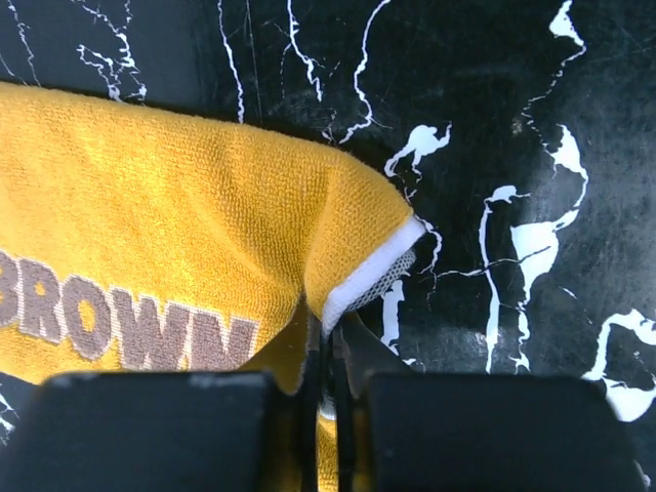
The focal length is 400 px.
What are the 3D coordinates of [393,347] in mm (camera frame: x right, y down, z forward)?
(23, 37, 152)

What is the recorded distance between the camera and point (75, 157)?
0.14 meters

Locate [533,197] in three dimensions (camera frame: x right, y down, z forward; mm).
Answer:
(61, -16, 121)

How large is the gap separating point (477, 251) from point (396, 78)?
2.39 inches

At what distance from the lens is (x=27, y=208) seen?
0.16 m

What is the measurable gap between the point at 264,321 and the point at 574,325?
0.10m

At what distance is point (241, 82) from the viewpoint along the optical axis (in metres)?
0.14

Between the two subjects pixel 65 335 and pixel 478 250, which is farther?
pixel 65 335

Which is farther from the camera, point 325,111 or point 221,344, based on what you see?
point 221,344

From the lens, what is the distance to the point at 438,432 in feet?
0.10

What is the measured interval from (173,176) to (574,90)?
0.405 ft

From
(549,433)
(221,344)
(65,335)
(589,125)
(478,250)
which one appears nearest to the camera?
(549,433)

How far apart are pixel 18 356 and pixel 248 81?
0.540ft

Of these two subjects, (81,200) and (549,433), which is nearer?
(549,433)

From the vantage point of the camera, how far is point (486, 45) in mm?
113

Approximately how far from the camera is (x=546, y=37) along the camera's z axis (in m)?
0.11

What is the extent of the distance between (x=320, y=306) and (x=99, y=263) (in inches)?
3.90

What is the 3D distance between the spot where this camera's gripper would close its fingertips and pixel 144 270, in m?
0.07

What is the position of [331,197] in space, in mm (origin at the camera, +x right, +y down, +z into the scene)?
(0, -16, 120)

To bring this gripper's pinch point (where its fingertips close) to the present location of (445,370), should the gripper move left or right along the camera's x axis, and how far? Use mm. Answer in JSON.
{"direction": "right", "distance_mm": 44}

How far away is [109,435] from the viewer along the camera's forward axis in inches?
1.23

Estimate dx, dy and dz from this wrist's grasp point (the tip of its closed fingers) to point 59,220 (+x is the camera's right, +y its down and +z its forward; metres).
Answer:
(-0.107, -0.031, 0.009)

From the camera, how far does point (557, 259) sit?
0.12 m

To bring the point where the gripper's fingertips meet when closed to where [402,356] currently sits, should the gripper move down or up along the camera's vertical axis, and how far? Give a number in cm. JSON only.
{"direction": "down", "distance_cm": 2.1}

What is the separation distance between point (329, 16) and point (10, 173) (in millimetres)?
137

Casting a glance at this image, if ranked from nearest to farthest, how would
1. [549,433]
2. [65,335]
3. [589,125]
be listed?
[549,433]
[589,125]
[65,335]

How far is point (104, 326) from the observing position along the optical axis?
6.66 inches
